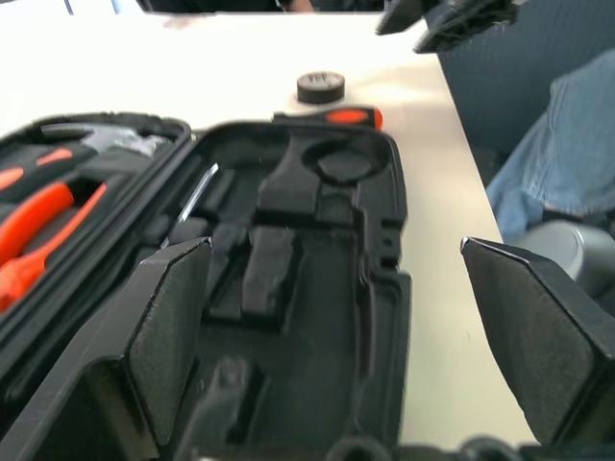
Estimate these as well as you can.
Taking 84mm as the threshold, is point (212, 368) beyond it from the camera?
Yes.
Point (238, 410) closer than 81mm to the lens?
No.
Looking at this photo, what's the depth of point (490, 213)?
The range from the camera to point (490, 213) is 243mm.
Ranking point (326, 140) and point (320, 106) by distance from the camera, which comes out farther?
Comparing point (320, 106) and point (326, 140), the more distant object is point (320, 106).
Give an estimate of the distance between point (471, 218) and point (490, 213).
The vector from point (471, 218) to point (490, 213) has a length of 15mm.
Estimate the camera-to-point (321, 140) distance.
Point (321, 140) is at a depth of 272mm.
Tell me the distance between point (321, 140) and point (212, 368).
Between point (321, 140) and point (212, 368), the distance is 174mm.
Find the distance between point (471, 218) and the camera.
The range from the camera to point (471, 218) is 239mm.
